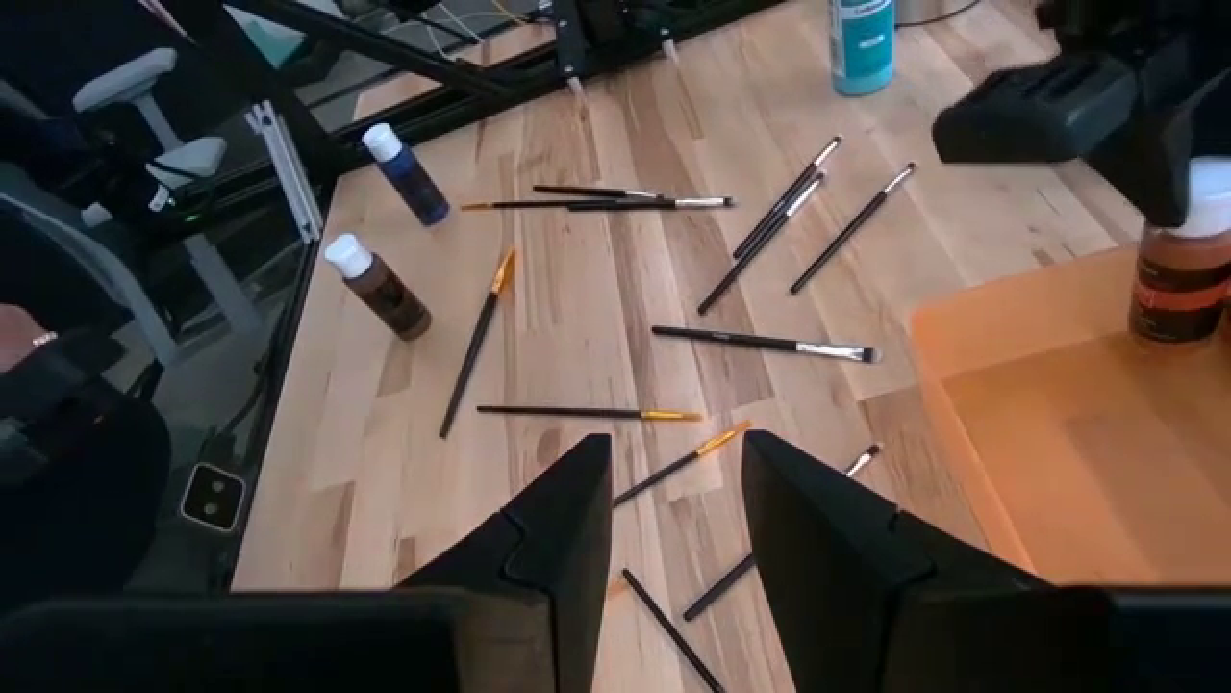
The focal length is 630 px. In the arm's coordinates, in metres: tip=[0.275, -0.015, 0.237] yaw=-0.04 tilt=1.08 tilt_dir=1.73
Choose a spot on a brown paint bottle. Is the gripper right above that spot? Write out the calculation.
Brown paint bottle: at (1185, 253)
Where the gripper would land: below the image
Error right in the image ~ 0.188 m
Error up in the image ~ 0.152 m
Image right, in the arm's axes = (cos(yaw), sin(yaw)) = (cos(-0.04), sin(-0.04)) = (0.999, -0.040)
Image up, in the arm's axes = (-sin(yaw), cos(yaw)) = (0.040, 0.999)
Move = error right * image right + error up * image up = 0.188 * (0.999, -0.040) + 0.152 * (0.040, 0.999) = (0.194, 0.144) m
Target = tip + move = (0.275, -0.015) + (0.194, 0.144) = (0.469, 0.129) m
Distance to move = sqrt(0.194**2 + 0.144**2) = 0.242 m
Lined up (within 0.02 m)? 0.242 >= 0.02, so no
